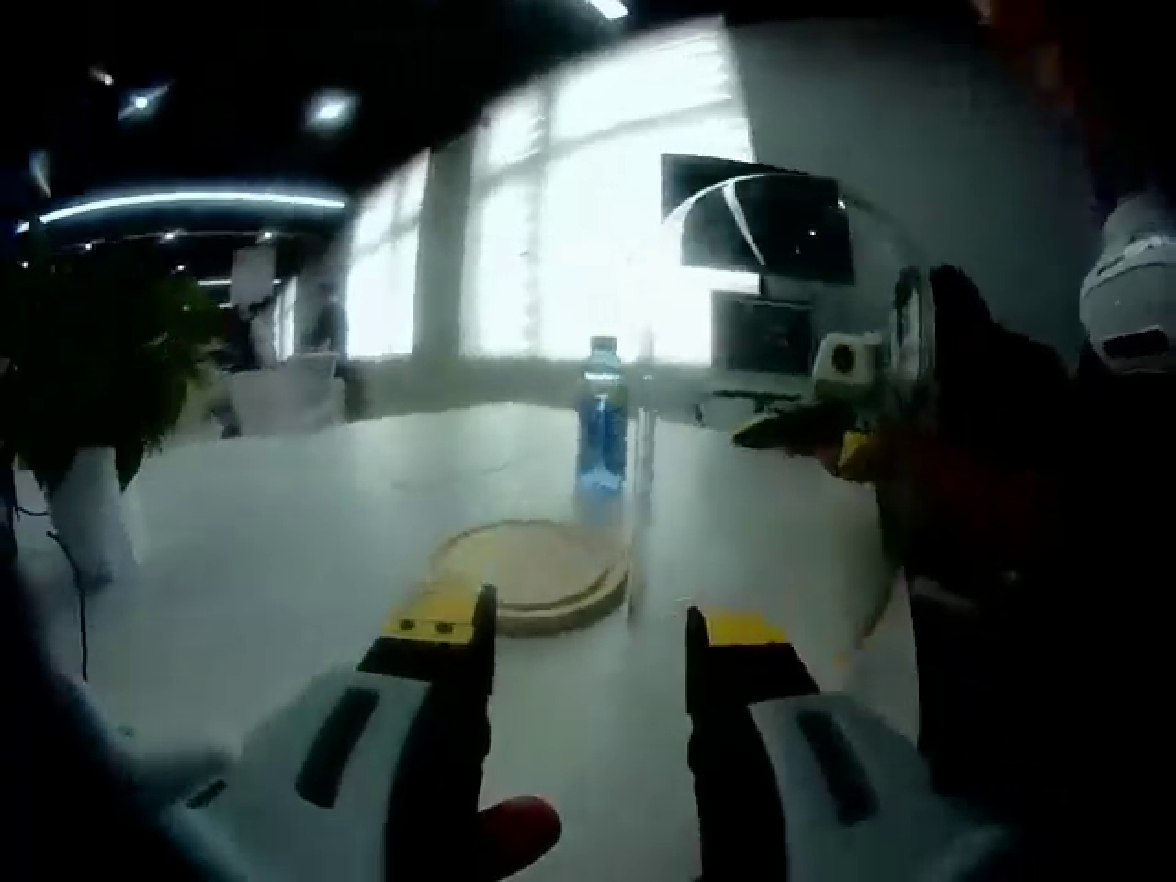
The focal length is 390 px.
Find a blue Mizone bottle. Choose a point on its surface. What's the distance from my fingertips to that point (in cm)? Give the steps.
Where the fingertips would meet: at (590, 577), depth: about 12.4 cm
Blue Mizone bottle: at (601, 405), depth: about 52.3 cm
Ahead = object depth - fingertip depth = 52.3 - 12.4 = 39.9 cm
Right of the fingertips: about 0.8 cm
Down from the fingertips: about -8.1 cm
Straight-line distance = sqrt(ahead^2 + right^2 + down^2) = sqrt(39.9^2 + 0.8^2 + (-8.1)^2) = 40.7 cm
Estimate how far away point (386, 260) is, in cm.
283.4
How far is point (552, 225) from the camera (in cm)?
181.6
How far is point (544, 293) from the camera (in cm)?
190.8
